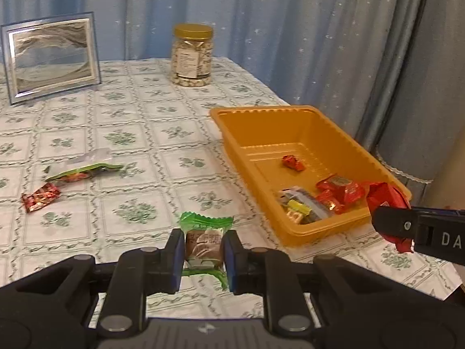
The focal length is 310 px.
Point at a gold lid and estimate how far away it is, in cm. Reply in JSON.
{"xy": [193, 31], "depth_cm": 66.0}
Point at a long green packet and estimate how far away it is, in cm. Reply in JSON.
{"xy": [85, 167], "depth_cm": 40.0}
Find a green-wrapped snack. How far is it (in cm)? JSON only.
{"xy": [204, 245], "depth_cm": 14.3}
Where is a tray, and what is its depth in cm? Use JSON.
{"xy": [348, 145], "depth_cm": 45.8}
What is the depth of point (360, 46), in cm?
119.5
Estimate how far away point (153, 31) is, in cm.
90.4
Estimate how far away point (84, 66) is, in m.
0.630
